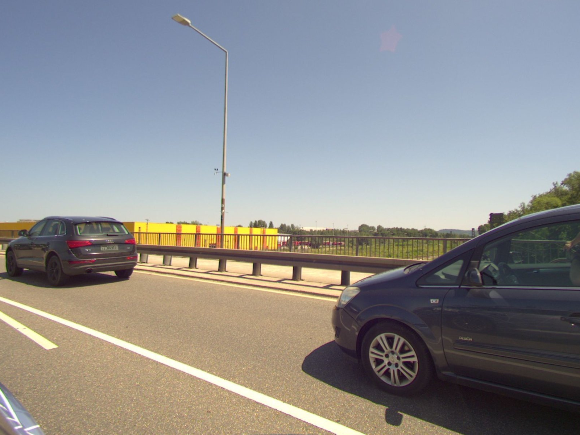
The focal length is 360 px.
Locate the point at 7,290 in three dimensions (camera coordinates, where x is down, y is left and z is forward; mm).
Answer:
(1581, 6314, 8081)

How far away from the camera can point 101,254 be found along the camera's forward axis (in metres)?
8.02

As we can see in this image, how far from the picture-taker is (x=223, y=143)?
14739mm

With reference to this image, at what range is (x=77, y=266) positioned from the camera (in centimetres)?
782

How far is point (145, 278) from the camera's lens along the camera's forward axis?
31.5 feet

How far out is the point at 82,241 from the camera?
7.84 metres

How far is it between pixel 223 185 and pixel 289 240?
4.22m

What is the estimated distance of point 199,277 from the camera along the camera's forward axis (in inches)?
375

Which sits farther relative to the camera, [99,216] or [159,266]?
[159,266]

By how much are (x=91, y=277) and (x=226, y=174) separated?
24.7 feet

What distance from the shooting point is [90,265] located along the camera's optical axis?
784 centimetres

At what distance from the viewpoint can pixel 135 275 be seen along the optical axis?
362 inches

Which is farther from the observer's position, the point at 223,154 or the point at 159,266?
the point at 223,154

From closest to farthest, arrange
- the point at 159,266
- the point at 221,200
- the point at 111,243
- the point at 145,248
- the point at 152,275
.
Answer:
the point at 111,243
the point at 145,248
the point at 152,275
the point at 159,266
the point at 221,200

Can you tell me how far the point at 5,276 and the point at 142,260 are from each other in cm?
508

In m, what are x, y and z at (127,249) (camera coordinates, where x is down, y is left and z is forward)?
(0.72, 3.80, 8.47)

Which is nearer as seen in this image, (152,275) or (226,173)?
(152,275)

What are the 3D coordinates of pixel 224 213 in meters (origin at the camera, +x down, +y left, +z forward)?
(-0.16, 2.67, 14.68)

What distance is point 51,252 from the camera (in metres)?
8.42

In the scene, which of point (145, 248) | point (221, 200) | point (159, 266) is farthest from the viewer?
point (221, 200)

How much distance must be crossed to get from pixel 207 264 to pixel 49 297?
562 centimetres

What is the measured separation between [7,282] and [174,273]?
4.11m

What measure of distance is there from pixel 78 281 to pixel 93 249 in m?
0.82
